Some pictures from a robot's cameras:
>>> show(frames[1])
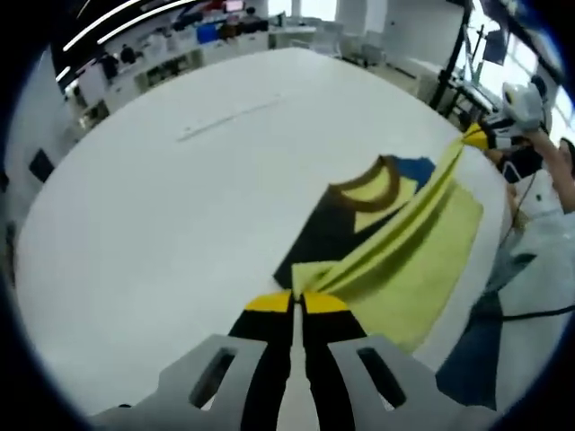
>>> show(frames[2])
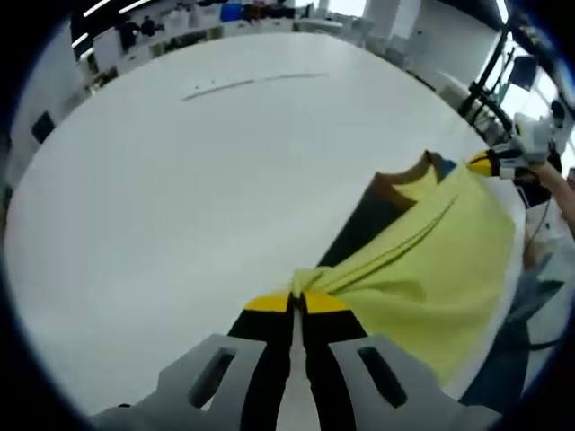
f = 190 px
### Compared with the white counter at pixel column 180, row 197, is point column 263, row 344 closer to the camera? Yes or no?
Yes.

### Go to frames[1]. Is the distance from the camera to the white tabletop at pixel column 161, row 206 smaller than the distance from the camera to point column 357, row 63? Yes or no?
Yes.

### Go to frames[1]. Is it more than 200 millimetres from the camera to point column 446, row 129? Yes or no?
Yes.

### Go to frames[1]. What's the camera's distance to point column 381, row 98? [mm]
449 millimetres.

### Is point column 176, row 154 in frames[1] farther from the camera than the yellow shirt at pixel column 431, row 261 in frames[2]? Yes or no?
Yes.

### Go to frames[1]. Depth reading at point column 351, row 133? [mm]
333 millimetres.

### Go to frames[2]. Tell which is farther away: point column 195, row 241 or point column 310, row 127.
Point column 310, row 127.

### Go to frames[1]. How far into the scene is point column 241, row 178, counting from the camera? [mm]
267 millimetres.

